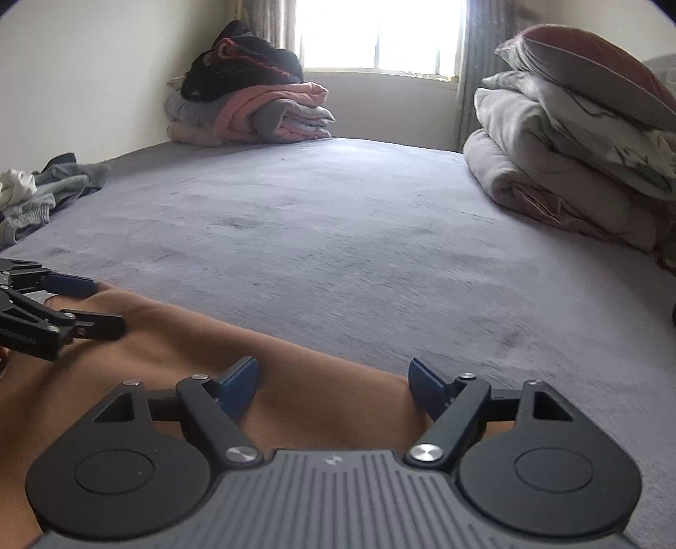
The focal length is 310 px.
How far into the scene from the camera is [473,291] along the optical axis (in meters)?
0.28

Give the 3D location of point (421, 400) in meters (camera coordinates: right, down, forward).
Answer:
(0.035, 0.045, 0.115)

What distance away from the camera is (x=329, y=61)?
2167 millimetres

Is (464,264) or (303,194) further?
(303,194)

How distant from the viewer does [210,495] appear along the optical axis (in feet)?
0.14

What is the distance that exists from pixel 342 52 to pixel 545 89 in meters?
2.34

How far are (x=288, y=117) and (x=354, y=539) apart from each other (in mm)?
1306

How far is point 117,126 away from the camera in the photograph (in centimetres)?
144.8

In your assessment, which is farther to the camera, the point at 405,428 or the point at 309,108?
the point at 309,108

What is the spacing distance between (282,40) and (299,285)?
2.67 m

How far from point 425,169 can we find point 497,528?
88.1 centimetres

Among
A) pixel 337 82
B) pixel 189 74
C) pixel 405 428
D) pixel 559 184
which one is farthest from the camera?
pixel 337 82

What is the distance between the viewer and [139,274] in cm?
28.3

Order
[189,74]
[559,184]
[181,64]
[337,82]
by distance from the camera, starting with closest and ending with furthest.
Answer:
1. [559,184]
2. [189,74]
3. [181,64]
4. [337,82]

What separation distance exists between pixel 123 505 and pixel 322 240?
0.34m

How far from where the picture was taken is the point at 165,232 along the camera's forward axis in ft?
1.22

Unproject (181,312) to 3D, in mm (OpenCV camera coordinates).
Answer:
(-86, 15, 162)

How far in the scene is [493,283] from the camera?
0.30 metres

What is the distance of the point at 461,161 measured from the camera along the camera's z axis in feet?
3.48

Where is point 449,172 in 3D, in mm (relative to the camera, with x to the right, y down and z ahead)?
(333, -326, 815)

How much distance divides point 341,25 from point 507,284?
9.016 feet

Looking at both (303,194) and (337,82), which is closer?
(303,194)

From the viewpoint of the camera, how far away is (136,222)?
0.40m
